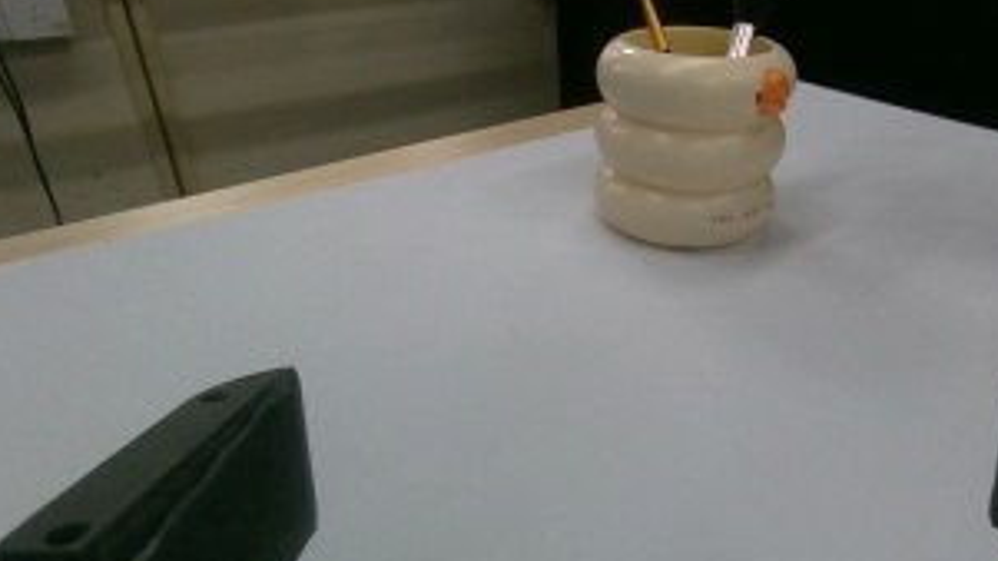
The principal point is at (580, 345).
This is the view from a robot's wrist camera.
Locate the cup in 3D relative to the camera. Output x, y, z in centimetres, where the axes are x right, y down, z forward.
(5.4, -10.5, 35.3)
